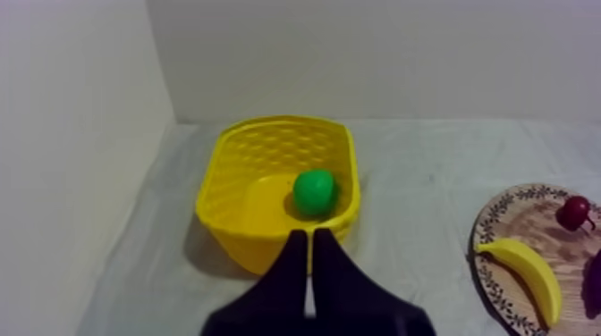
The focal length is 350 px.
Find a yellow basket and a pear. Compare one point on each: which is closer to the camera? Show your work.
Yellow basket: at (237, 183), depth ~ 53.4 cm
Pear: at (315, 191), depth ~ 48.2 cm
Compare the depths: 48.2 < 53.4
Closer: pear
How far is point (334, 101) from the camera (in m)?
0.699
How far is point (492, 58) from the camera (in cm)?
60.6
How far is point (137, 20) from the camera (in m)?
0.558
